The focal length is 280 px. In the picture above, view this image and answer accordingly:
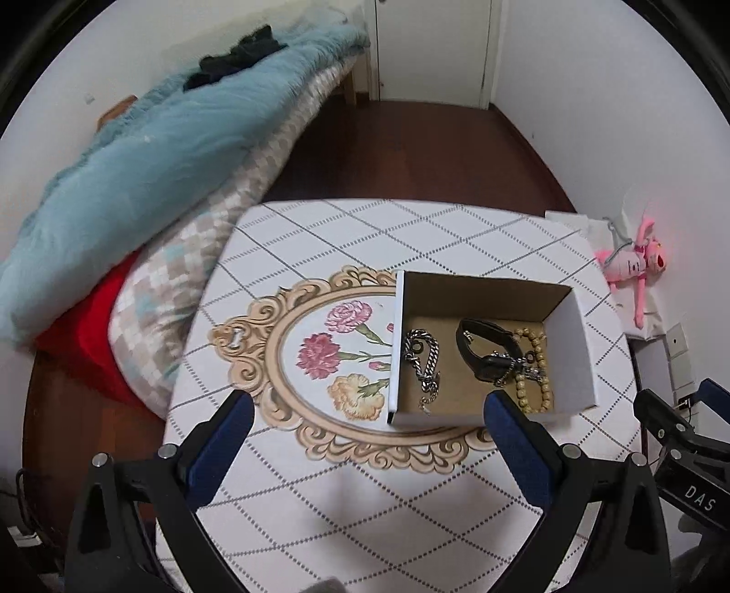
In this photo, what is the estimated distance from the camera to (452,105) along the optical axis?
163.5 centimetres

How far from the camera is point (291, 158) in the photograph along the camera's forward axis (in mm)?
1235

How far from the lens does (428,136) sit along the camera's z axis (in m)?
1.32

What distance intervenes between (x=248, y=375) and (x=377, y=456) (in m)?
0.15

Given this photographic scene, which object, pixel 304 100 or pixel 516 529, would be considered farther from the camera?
pixel 304 100

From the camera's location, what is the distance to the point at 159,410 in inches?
11.38

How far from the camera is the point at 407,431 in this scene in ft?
0.75

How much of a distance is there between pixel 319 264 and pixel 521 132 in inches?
66.62

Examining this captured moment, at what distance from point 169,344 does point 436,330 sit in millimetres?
327

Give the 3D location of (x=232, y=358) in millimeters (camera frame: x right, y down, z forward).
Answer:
(-142, 51, 268)

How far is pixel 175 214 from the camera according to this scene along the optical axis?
1.083ft

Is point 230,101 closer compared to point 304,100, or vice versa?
point 230,101

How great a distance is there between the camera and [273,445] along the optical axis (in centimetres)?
22.4

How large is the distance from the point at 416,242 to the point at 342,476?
27.2 cm

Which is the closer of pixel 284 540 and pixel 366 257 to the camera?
pixel 284 540

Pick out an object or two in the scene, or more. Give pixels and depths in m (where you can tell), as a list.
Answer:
- patterned table (318, 478): 0.209 m
- silver chain (425, 361)
- beige bead string (535, 364)
- black watch (485, 352)
- teal blanket (149, 154)
- white cardboard box (567, 361): 0.214 m

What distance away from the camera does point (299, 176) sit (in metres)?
1.14

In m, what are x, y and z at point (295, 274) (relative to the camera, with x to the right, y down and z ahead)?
(-0.084, -0.041, 0.318)
